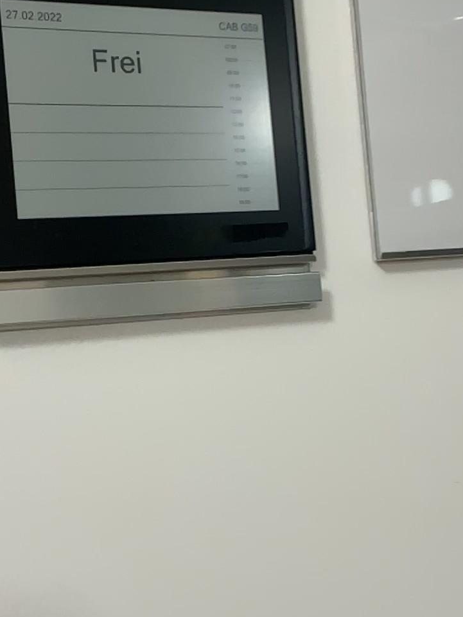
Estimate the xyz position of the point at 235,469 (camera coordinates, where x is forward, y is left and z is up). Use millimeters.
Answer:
(615, -2, -95)

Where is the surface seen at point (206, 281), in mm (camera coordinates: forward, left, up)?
(611, 15, 16)

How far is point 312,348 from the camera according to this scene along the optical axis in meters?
0.64

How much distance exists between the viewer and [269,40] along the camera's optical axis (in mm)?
620

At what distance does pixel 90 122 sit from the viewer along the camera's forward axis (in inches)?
22.7

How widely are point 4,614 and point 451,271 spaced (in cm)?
36

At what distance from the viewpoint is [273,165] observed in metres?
0.63

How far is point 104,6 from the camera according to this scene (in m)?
0.58

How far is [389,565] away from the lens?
0.66 meters

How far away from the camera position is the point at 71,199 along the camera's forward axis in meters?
0.57

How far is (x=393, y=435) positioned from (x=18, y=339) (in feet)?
0.84

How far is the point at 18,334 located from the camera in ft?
1.83

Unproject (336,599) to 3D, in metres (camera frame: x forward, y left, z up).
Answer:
(0.64, -0.06, -0.18)

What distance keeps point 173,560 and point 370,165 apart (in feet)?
0.92

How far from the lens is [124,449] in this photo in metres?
0.58
